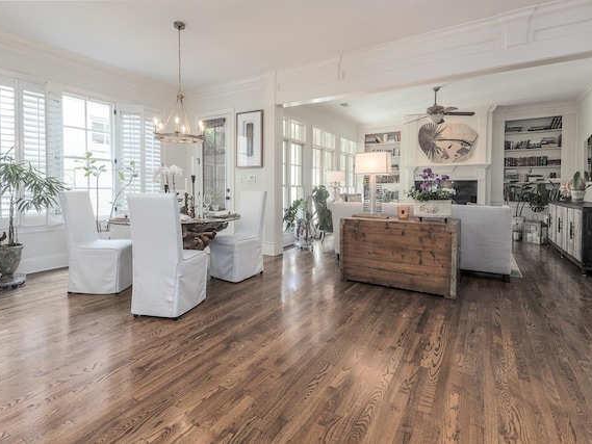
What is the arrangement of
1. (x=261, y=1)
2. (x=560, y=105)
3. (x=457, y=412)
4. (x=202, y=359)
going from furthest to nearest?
1. (x=560, y=105)
2. (x=261, y=1)
3. (x=202, y=359)
4. (x=457, y=412)

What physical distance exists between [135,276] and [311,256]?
2999 millimetres

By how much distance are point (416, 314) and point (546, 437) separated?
1424 mm

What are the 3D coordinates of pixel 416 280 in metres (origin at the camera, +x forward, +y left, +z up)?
(3.41, -1.16, -0.56)

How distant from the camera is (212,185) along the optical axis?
5.85m

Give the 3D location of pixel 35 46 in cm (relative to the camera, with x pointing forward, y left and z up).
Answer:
(394, 301, 203)

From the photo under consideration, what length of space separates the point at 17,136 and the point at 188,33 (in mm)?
2229

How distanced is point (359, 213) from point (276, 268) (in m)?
1.26

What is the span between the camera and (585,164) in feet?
21.2

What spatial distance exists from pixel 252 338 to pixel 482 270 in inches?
113

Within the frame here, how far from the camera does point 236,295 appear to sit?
3337 millimetres

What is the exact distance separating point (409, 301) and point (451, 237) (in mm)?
692

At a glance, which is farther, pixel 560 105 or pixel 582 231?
pixel 560 105

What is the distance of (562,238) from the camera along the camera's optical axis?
17.0 feet

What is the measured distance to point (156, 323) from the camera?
260 centimetres

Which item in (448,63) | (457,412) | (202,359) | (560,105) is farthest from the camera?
(560,105)

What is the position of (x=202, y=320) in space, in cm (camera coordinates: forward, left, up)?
(269, 73, -77)

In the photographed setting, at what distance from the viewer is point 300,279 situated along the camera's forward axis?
3964mm

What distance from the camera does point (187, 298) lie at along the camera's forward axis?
2.81 metres

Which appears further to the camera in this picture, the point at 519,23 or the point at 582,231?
the point at 582,231

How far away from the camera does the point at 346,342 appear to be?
232 centimetres

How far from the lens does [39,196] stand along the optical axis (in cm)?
363

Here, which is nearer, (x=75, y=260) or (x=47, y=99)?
(x=75, y=260)
